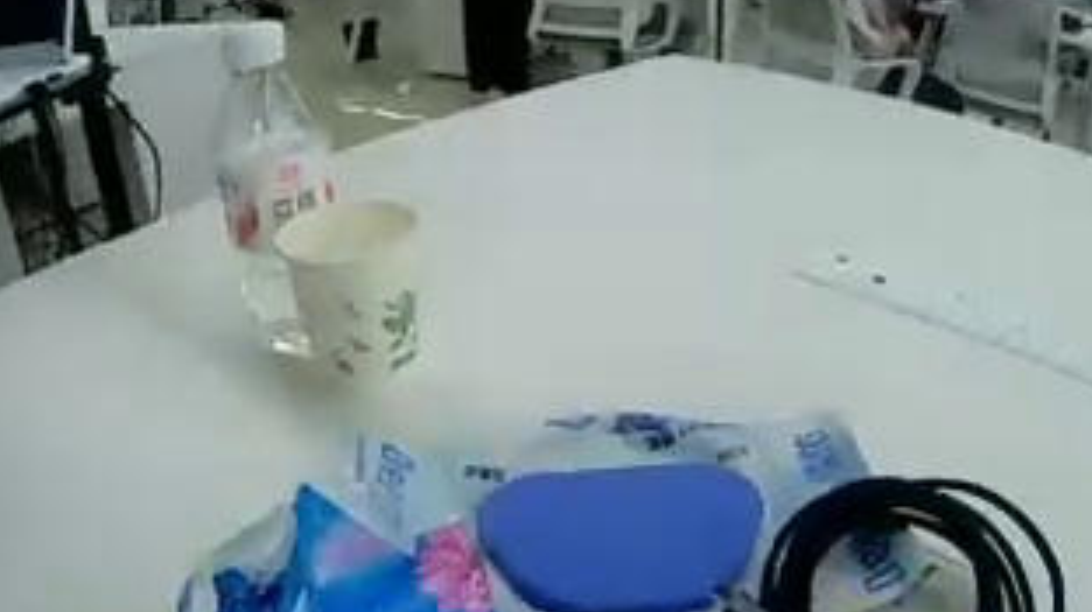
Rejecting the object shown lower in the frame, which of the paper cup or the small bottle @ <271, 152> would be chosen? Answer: the small bottle
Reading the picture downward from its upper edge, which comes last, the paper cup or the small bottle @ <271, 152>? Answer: the paper cup
